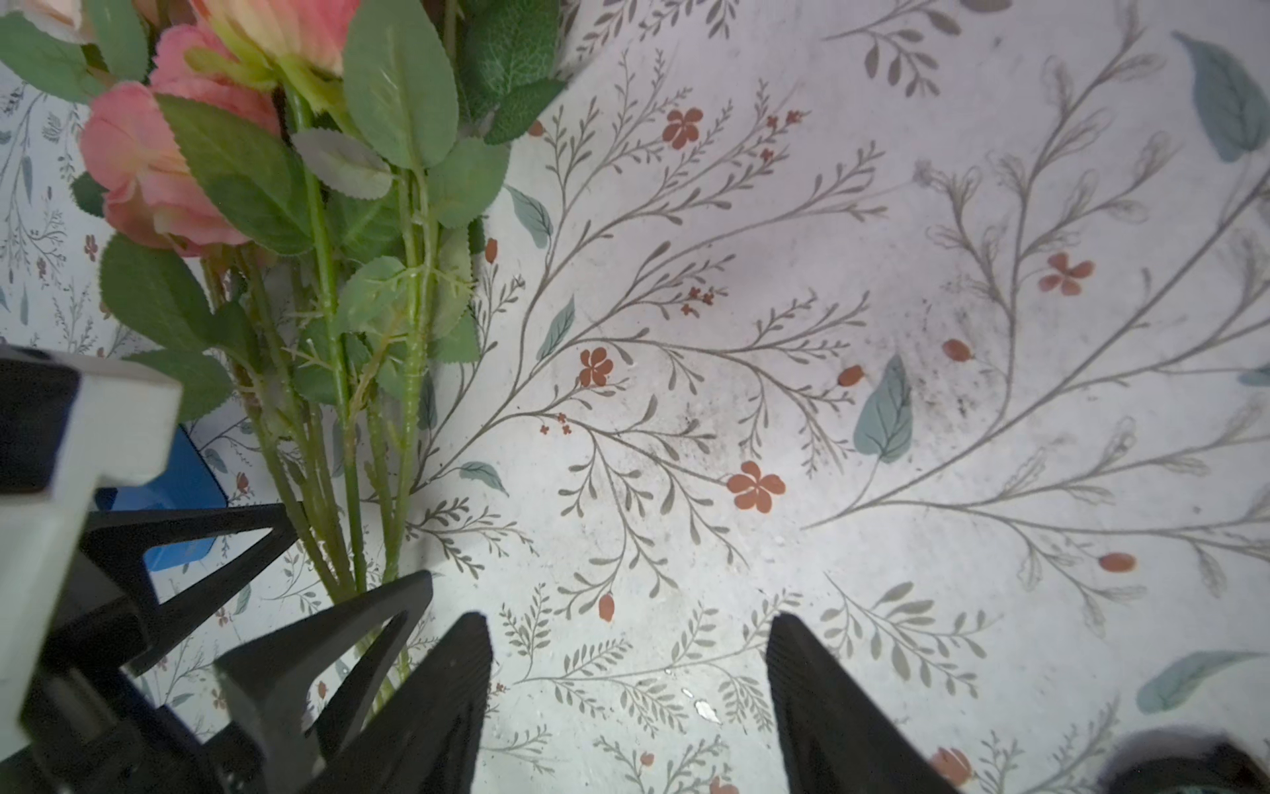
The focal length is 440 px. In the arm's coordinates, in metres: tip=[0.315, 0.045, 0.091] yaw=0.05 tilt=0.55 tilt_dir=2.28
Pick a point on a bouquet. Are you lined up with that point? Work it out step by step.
Bouquet: at (297, 139)
Where the gripper would land: (707, 523)
Offset right in the image ≈ -0.117 m
Offset up in the image ≈ 0.122 m
Image right, in the arm's axes = (cos(yaw), sin(yaw)) = (cos(0.05), sin(0.05)) = (0.999, 0.050)
Image up, in the arm's axes = (-sin(yaw), cos(yaw)) = (-0.050, 0.999)
Move = offset right × image right + offset up × image up = -0.117 × (0.999, 0.050) + 0.122 × (-0.050, 0.999) = (-0.123, 0.116) m
Goal = tip + move = (0.315, 0.045) + (-0.123, 0.116) = (0.192, 0.161) m
Distance to move = √((-0.123)² + 0.116²) = 0.169 m
Lined up (within 0.02 m)? 0.169 ≥ 0.02, so no
